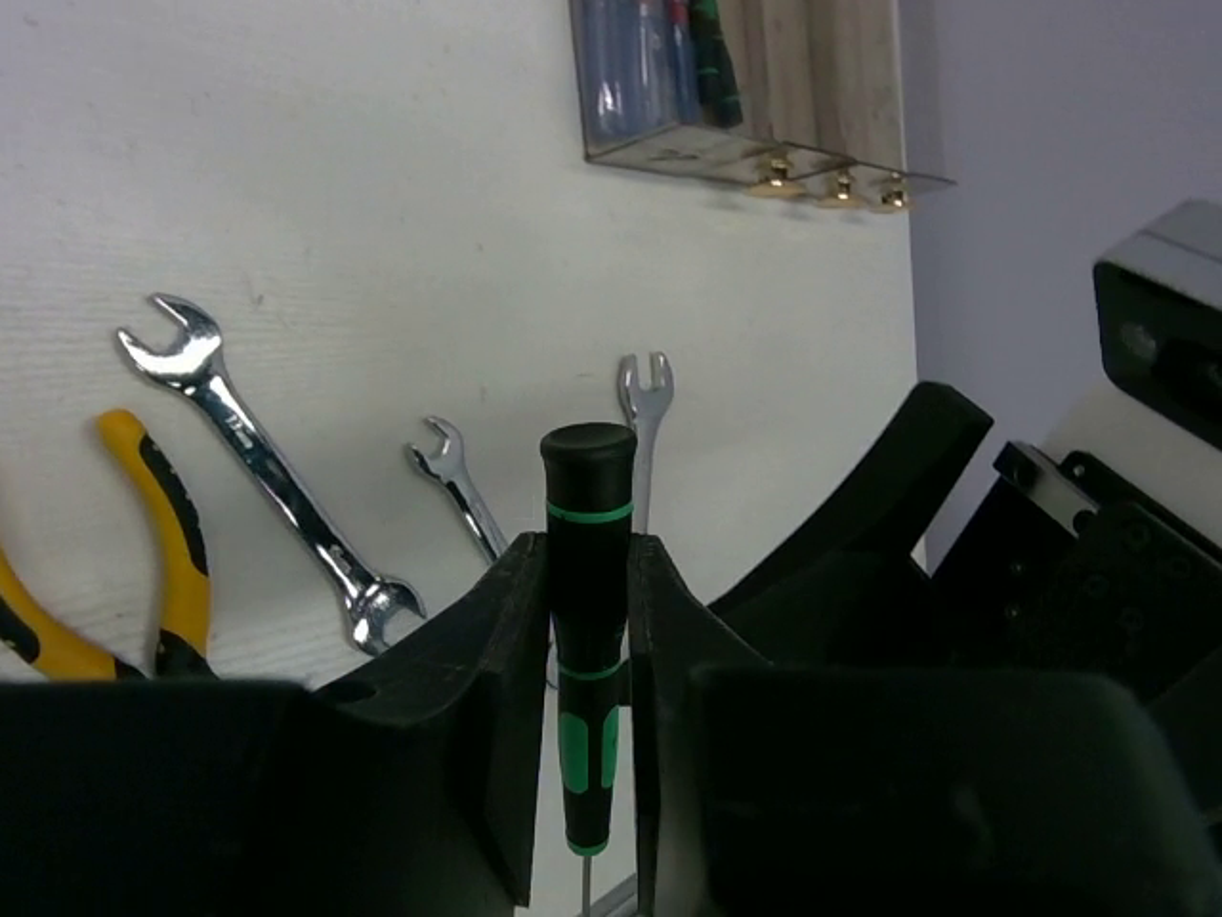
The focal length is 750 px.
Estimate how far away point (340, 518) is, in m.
0.279
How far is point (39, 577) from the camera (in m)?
0.215
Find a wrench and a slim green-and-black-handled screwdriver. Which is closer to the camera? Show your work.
Wrench: pixel (188, 367), depth ≈ 24.0 cm
Slim green-and-black-handled screwdriver: pixel (587, 457), depth ≈ 12.7 cm
Comparison: 12.7 < 24.0
Closer to the camera: slim green-and-black-handled screwdriver
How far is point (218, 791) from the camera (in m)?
0.031
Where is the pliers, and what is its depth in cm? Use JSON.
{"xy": [52, 648], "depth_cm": 20.8}
